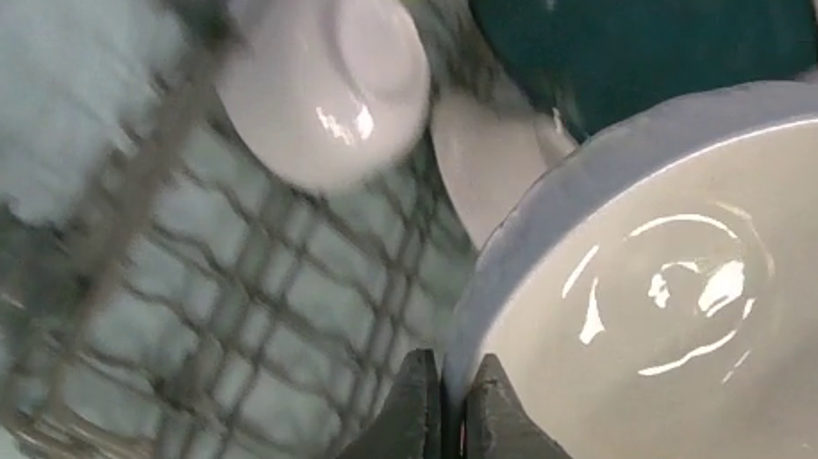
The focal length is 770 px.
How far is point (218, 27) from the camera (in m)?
0.259
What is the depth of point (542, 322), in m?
0.146
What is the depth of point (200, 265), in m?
0.330
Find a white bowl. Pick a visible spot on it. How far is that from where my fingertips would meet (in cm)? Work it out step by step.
Where the fingertips would meet: pixel (458, 365), depth ≈ 14.9 cm
White bowl: pixel (325, 75), depth ≈ 32.9 cm
Forward = object depth - fingertip depth = 32.9 - 14.9 = 18.0 cm
Right of the fingertips ≈ -6.0 cm
Down from the fingertips ≈ -10.3 cm
Straight-line distance = √(forward² + right² + down²) = √(18.0² + (-6.0)² + (-10.3)²) = 21.6 cm
